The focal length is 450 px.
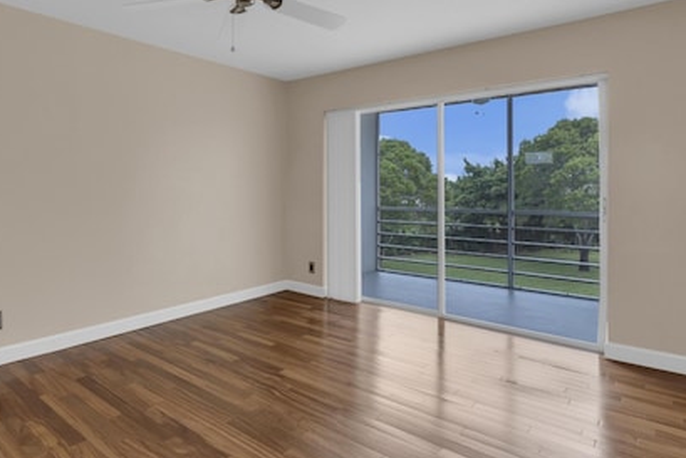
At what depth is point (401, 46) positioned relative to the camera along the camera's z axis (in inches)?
152

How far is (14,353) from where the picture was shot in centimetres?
285

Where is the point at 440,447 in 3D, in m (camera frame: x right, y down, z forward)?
(0.41, 0.98, 2.27)

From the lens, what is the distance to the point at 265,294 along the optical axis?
497cm

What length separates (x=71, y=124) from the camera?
9.92 feet

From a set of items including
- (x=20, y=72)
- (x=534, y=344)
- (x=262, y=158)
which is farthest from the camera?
(x=262, y=158)

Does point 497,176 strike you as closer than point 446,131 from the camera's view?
No

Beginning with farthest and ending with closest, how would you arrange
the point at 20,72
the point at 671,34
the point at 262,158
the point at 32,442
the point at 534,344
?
the point at 262,158 → the point at 534,344 → the point at 671,34 → the point at 20,72 → the point at 32,442

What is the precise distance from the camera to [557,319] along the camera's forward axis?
4.60 metres

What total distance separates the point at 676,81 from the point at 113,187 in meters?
4.00

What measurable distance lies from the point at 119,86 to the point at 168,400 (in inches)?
94.6

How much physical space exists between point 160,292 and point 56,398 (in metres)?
1.46

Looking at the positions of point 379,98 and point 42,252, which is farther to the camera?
point 379,98

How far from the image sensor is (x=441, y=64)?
404cm

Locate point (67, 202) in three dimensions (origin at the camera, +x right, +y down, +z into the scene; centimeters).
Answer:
(-205, -20, 307)

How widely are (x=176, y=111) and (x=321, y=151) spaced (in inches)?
65.2

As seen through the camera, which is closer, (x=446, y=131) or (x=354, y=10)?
(x=354, y=10)

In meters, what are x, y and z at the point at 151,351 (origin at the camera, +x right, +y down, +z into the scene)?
(-1.40, 0.88, 3.19)

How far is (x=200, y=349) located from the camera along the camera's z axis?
10.8 feet

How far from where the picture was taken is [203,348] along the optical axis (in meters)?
3.32

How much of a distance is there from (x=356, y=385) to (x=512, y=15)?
2.71 meters

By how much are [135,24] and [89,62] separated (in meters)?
0.47

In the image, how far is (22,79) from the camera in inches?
107
